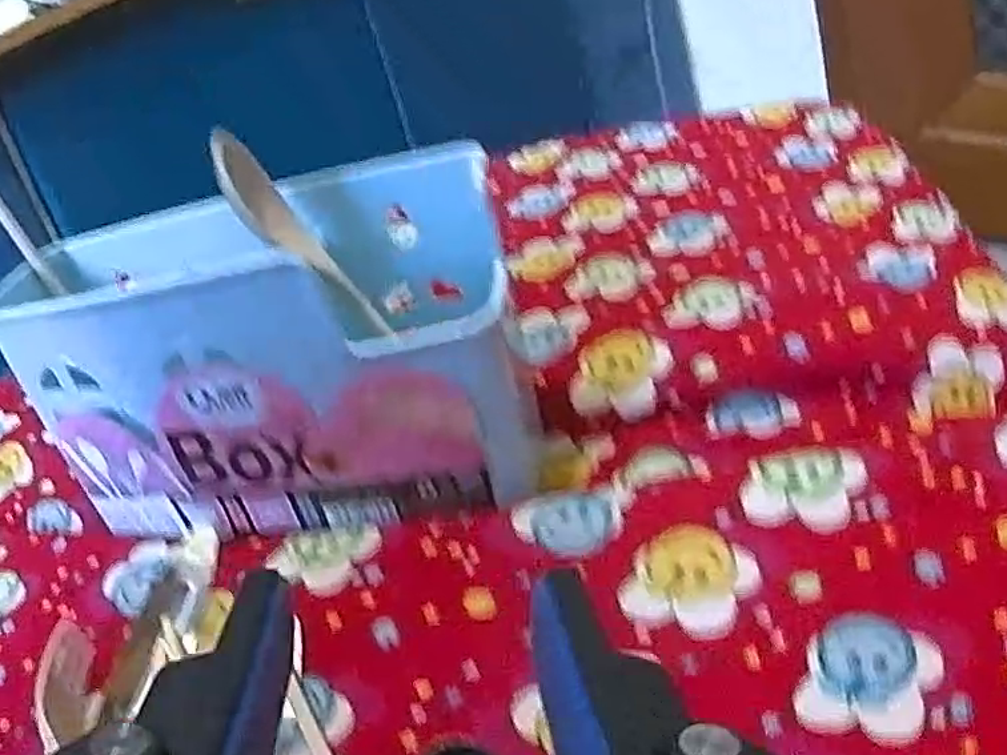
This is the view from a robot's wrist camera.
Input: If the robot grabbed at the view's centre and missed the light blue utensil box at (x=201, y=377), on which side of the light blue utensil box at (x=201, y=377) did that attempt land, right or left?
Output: right
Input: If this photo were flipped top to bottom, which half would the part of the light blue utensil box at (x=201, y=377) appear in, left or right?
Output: left
